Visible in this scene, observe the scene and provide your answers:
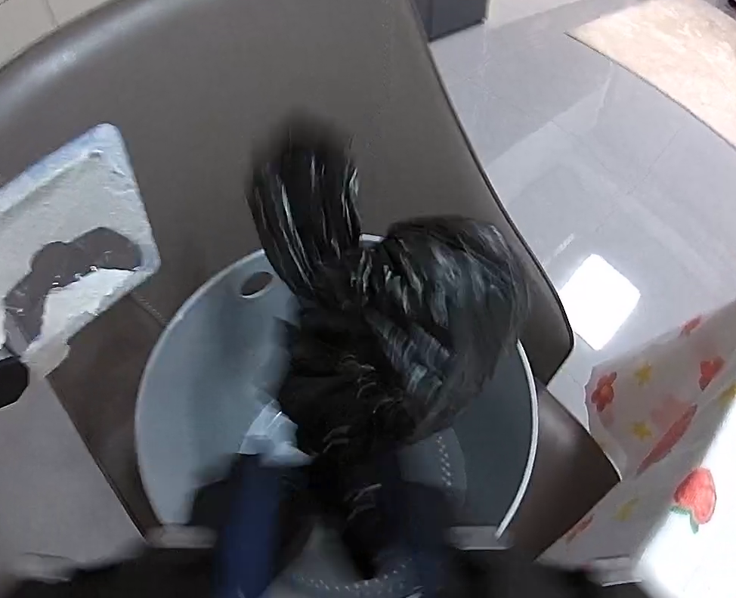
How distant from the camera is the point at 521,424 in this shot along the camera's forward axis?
0.775 ft

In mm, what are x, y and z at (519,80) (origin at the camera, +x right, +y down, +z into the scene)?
(615, -873, 1647)

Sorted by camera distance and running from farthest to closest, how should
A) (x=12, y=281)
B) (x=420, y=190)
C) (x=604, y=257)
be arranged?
(x=604, y=257)
(x=420, y=190)
(x=12, y=281)

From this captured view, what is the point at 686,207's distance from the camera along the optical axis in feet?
4.321

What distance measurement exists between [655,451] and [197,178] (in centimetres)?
41.1

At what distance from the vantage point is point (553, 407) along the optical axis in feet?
1.725

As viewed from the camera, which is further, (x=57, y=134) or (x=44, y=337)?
(x=57, y=134)

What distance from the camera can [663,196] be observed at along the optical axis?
1339 millimetres

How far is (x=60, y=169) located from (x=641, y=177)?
1693 millimetres

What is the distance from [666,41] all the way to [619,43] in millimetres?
496

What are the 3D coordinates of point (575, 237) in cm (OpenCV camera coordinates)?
(59.9, -18.2, 124.3)

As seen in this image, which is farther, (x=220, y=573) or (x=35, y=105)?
(x=35, y=105)

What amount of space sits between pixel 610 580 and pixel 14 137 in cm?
34.5

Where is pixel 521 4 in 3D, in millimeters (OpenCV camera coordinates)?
(861, -1601, 2061)

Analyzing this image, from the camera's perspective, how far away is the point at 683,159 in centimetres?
144.4

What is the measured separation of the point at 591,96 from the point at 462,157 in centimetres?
161.3

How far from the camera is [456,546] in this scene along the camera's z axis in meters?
0.086

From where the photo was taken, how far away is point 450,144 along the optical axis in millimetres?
413

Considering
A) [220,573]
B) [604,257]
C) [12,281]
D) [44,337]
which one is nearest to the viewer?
[220,573]

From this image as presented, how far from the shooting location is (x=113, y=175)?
0.386ft

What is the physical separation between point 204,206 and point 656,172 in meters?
1.624

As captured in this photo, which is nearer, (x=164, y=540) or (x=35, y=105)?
(x=164, y=540)

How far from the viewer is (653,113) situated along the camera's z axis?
1.586 meters
